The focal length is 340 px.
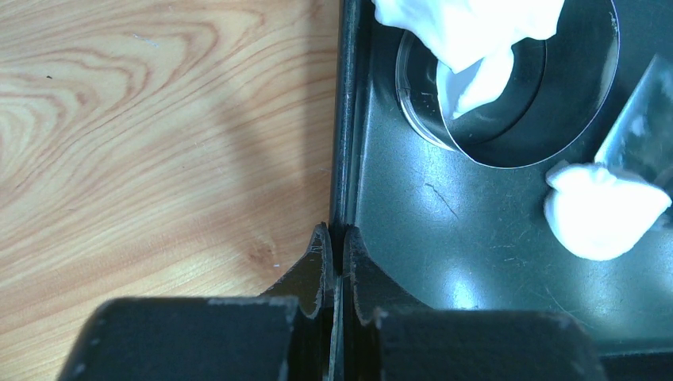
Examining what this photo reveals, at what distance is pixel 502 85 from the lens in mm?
134

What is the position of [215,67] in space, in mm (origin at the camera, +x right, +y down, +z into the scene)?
(-49, -49, 132)

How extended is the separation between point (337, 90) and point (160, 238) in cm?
10.1

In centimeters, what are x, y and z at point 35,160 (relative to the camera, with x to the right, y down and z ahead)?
(-12.1, -1.3, 13.3)

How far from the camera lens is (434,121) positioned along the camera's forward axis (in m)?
0.15

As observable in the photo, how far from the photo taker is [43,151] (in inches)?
5.21

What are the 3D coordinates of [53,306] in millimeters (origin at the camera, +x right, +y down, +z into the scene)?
(-133, 52, 156)

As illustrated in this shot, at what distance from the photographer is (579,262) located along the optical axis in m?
0.20

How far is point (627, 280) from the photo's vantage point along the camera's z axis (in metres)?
0.21

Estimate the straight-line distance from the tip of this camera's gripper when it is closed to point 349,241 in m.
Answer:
0.03

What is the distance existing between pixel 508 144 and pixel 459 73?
0.05m

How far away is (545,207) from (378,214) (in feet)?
0.30

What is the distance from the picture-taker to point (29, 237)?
14.3cm

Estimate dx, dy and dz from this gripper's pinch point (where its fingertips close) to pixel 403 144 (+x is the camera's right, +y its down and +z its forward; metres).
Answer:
(0.029, -0.040, 0.006)

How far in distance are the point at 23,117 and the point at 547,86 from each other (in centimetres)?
21.4

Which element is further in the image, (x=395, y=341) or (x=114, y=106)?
(x=114, y=106)

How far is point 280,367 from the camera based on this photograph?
30mm

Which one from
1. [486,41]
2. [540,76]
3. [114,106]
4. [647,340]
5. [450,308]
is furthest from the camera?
[647,340]

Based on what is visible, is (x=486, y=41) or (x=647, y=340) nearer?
(x=486, y=41)

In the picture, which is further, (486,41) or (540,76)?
(540,76)

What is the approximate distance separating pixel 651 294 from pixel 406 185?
184mm

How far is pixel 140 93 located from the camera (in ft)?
0.43

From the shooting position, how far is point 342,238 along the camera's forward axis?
0.13 meters

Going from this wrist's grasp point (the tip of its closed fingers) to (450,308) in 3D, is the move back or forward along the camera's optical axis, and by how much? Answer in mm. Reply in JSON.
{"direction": "forward", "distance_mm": 42}

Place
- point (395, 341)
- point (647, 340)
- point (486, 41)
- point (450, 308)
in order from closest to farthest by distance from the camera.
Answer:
point (395, 341), point (486, 41), point (450, 308), point (647, 340)

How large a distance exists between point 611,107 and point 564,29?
5.1 cm

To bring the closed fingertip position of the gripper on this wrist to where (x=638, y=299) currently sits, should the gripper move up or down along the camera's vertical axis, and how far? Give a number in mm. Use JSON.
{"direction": "down", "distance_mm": 49}
